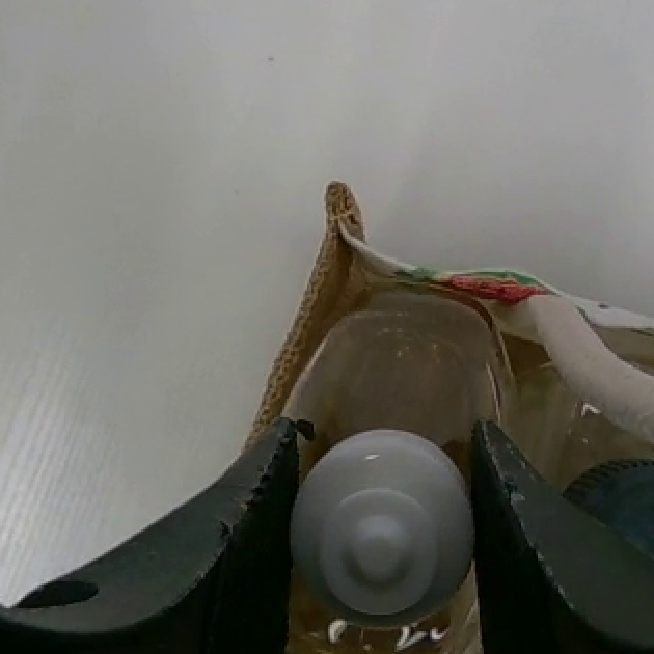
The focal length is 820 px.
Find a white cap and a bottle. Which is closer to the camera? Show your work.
White cap: pixel (378, 524), depth: about 12.2 cm
Bottle: pixel (393, 393), depth: about 16.8 cm
Depths: 12.2 < 16.8
Closer to the camera: white cap
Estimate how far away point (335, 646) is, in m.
0.16
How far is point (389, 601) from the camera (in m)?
0.12
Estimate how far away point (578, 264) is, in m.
0.34
